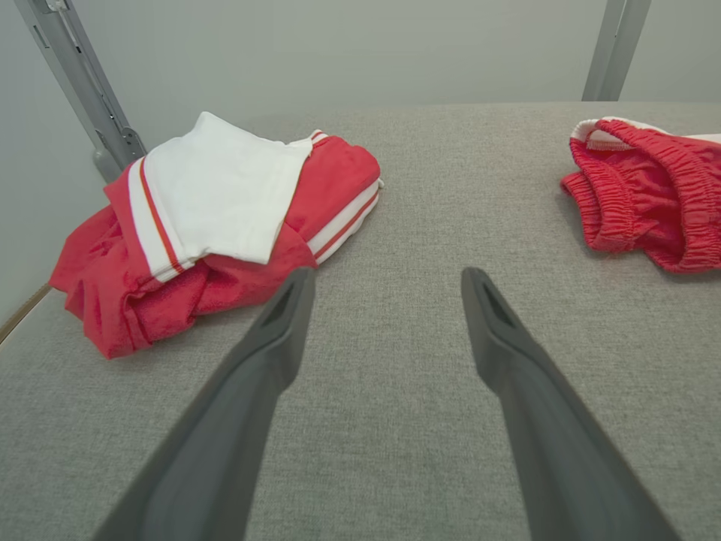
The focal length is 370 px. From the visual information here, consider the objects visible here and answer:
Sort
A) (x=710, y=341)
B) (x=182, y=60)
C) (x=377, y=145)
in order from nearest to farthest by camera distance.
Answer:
(x=710, y=341), (x=377, y=145), (x=182, y=60)

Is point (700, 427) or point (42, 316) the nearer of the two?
point (700, 427)

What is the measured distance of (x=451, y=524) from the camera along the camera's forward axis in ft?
0.490

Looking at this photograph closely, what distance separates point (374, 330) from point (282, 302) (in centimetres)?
11.8

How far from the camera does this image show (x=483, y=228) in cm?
24.7

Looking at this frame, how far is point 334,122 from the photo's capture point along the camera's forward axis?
41.7 cm

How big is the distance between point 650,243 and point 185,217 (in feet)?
0.894

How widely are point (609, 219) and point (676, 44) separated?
69.3 cm

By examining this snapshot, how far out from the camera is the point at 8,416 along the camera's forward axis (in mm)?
202

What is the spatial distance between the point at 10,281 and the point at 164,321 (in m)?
0.545

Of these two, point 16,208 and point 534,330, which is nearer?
point 534,330

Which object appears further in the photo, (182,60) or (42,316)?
(182,60)

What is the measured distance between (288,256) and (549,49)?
0.696 m

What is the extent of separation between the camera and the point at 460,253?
23.4cm

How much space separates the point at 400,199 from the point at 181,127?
73.8 centimetres

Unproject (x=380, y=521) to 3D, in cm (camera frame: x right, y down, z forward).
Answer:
(0.8, 10.4, 15.3)

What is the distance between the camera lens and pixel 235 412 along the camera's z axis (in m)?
0.066

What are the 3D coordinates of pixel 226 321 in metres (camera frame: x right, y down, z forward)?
(-0.078, 0.030, 0.219)

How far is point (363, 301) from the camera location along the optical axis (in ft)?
0.712

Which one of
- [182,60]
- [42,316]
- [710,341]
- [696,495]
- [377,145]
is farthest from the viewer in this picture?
[182,60]

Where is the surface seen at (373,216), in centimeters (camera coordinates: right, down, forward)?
(1.0, -4.0, 26.9)

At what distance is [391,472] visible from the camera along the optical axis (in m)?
0.162

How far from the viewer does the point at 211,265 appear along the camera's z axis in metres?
0.205
